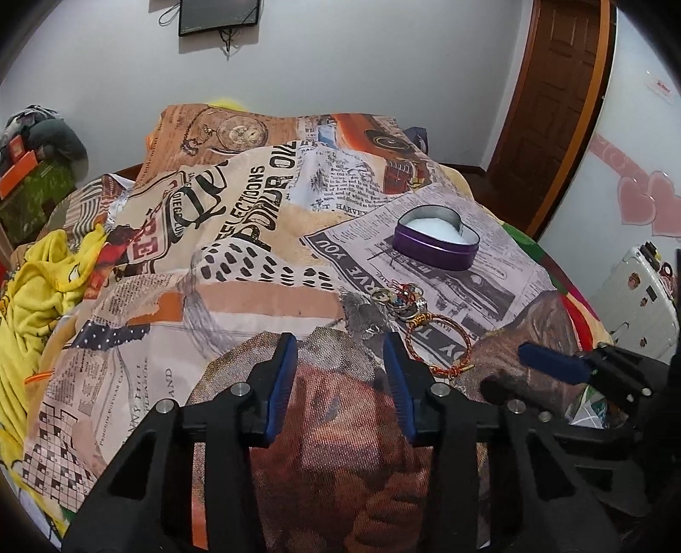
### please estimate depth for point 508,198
178.0 cm

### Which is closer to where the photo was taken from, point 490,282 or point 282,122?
Point 490,282

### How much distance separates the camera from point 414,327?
21.5 cm

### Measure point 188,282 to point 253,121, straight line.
55.4 cm

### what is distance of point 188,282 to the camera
17.9 cm

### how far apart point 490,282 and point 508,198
204.9 cm

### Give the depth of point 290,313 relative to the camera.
18.3 cm

